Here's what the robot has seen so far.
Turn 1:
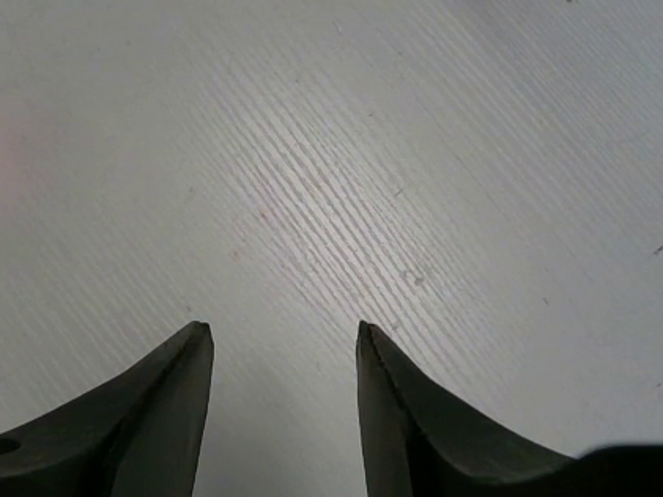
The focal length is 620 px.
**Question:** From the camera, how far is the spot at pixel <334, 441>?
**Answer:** 0.262m

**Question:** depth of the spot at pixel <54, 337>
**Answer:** 0.261m

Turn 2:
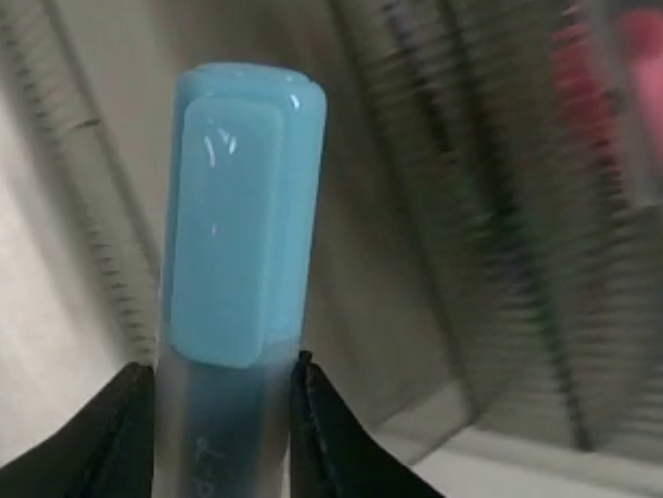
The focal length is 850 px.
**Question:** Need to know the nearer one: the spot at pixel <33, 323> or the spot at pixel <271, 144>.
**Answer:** the spot at pixel <271, 144>

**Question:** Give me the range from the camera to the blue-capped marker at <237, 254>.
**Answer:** 0.127m

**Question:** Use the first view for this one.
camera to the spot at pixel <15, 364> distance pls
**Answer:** 0.258m

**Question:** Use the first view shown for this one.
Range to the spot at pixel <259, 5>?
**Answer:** 0.292m

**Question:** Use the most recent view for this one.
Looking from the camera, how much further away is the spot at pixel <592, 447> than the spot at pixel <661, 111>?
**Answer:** 0.048m

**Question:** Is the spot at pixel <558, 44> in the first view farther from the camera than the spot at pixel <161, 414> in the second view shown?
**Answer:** yep

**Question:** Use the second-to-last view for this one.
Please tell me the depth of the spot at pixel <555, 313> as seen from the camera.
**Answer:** 0.278m

